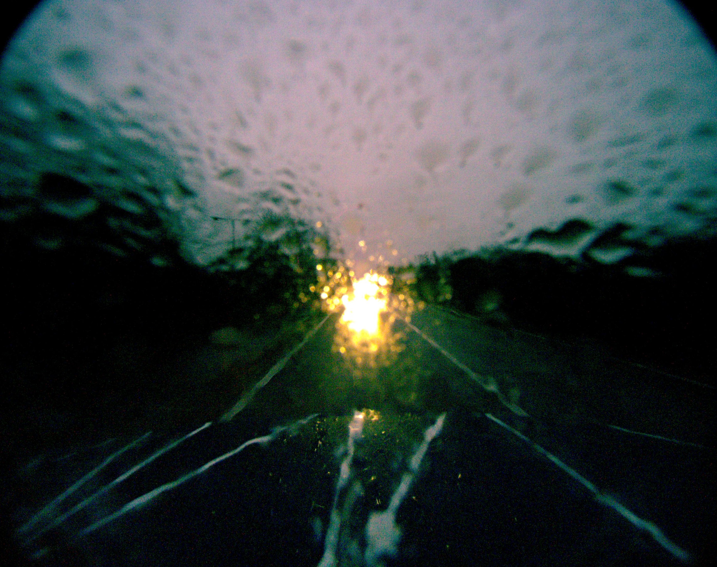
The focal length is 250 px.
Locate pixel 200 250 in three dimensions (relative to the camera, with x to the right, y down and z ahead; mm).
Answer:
(-10179, -2280, 16056)

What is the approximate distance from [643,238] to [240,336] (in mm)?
27358

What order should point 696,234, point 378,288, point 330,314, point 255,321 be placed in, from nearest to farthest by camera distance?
point 255,321, point 330,314, point 696,234, point 378,288

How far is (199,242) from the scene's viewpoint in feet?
51.1

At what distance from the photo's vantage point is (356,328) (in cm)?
935

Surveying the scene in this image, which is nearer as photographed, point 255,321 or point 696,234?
point 255,321

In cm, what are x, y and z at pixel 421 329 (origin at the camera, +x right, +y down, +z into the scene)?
(223, 155, 902)

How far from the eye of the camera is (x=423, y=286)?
38318 mm

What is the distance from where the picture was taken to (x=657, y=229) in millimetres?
18725

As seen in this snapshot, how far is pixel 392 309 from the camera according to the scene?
15.8m

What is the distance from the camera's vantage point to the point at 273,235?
57902mm

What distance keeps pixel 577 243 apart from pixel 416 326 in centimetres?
2323

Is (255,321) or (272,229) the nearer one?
(255,321)

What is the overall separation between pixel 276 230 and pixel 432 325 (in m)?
54.9

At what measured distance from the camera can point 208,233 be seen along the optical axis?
52.5 ft

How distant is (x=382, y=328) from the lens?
30.6 feet

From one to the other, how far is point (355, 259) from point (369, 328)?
277 inches

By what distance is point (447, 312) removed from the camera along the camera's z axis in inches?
619

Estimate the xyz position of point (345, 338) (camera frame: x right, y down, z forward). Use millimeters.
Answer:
(-462, 1622, 7819)

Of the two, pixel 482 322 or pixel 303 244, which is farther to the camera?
pixel 303 244

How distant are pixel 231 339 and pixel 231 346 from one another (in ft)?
3.85

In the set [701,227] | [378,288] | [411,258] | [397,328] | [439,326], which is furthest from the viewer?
[378,288]

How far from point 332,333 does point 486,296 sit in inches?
579
